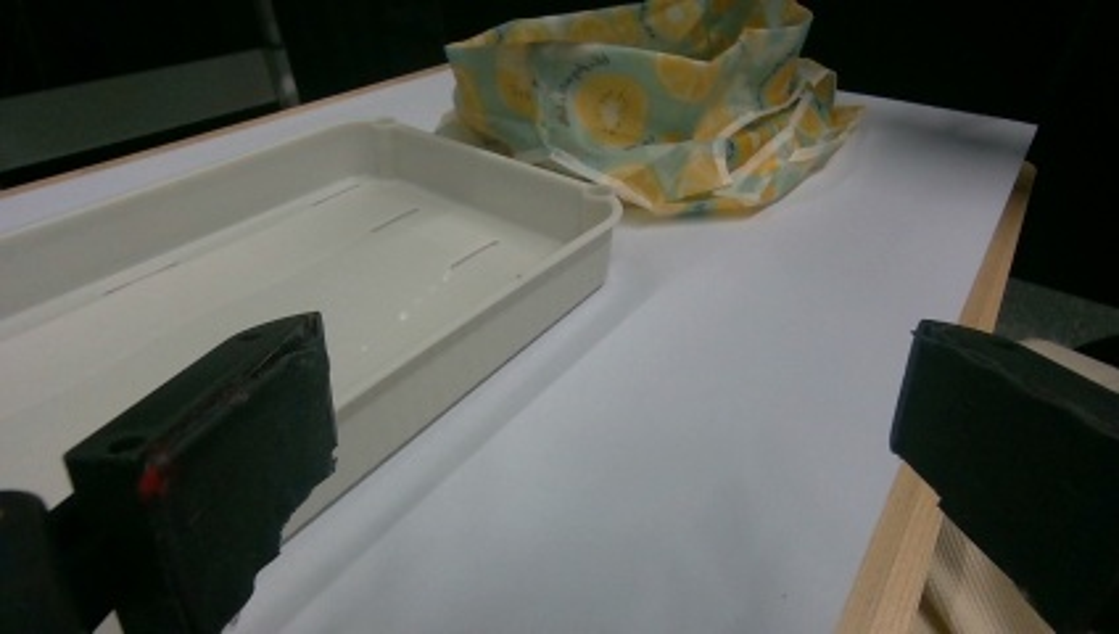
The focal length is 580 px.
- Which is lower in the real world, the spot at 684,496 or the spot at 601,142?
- the spot at 684,496
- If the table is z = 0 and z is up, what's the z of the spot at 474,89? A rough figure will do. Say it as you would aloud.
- six centimetres
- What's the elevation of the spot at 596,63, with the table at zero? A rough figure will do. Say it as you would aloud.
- eight centimetres
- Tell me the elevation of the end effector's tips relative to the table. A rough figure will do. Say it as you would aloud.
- nine centimetres
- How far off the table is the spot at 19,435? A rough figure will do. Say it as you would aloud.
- zero centimetres
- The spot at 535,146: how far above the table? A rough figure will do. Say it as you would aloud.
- three centimetres
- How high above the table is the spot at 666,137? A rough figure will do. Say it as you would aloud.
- four centimetres
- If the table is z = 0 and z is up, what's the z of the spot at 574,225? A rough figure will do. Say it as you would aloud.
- two centimetres
